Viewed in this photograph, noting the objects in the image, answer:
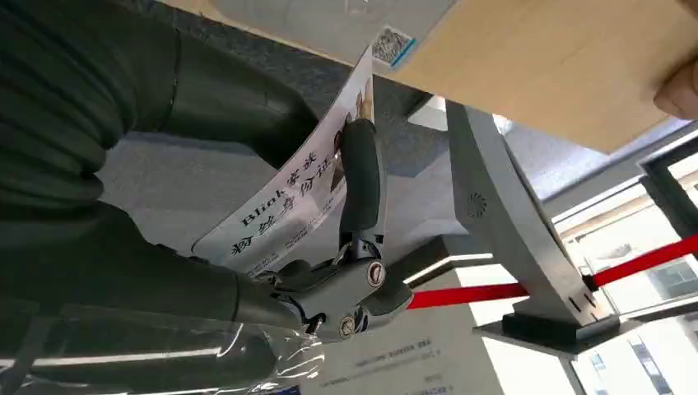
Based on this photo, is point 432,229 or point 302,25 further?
point 432,229

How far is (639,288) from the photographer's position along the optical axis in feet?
8.762

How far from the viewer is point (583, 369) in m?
2.809

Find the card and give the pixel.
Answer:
(305, 197)

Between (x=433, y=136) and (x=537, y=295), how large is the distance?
2.880 ft

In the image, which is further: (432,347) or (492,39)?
(432,347)

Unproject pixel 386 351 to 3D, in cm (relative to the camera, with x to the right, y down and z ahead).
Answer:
(33.7, 139.1, 325.2)

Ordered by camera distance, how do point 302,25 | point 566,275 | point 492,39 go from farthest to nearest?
point 566,275, point 492,39, point 302,25

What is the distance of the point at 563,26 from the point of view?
27.6 cm

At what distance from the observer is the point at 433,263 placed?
9.816 ft

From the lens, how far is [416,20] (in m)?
0.193

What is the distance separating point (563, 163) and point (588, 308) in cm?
173.7

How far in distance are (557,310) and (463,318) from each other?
6.027ft

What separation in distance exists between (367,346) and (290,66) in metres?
2.993

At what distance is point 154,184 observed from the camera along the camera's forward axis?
4.885 ft

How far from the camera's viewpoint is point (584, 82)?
35.0 centimetres

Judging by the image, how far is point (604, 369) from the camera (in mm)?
2707

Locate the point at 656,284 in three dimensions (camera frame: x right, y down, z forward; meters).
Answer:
(2.262, 0.622, 2.599)
